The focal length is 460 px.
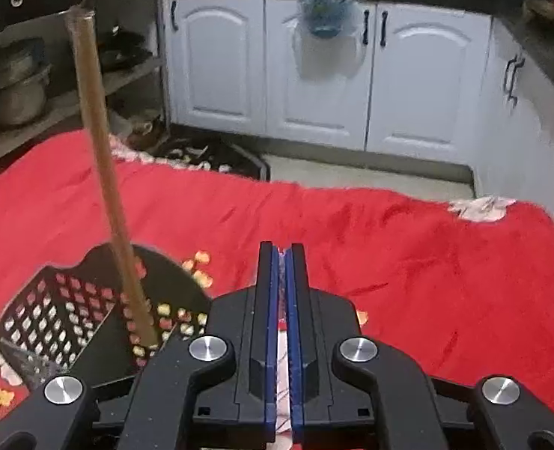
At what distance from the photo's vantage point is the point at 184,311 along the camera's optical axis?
301mm

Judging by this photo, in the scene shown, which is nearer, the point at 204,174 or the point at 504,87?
the point at 204,174

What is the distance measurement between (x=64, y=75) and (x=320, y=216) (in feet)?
4.260

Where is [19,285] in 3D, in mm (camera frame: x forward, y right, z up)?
(455, -284, -78)

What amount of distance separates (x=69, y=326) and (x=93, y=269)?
0.261ft

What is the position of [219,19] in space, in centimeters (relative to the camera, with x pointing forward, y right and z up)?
(161.2, -22.1, 77.1)

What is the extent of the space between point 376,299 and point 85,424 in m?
0.404

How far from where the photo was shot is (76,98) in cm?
137.5

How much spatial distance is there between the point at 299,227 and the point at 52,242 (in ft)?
0.991

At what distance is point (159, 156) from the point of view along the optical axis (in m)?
1.790

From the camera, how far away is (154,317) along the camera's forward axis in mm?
313

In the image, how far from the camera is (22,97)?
3.646 feet

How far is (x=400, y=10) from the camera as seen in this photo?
1.403m

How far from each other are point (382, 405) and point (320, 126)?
1750 mm

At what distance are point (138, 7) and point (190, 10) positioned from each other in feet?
0.736

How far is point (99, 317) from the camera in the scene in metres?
0.333

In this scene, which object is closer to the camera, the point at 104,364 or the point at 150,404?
the point at 150,404

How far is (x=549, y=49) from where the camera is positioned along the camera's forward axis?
2.411 feet

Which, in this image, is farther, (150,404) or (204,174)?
(204,174)

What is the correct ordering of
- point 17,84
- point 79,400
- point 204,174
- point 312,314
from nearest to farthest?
point 79,400 → point 312,314 → point 204,174 → point 17,84

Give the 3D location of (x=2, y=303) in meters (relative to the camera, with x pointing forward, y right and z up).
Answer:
(0.431, -0.294, -0.097)

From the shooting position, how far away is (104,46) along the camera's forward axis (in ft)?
5.162

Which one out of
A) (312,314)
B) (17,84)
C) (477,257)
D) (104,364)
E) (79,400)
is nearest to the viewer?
(79,400)
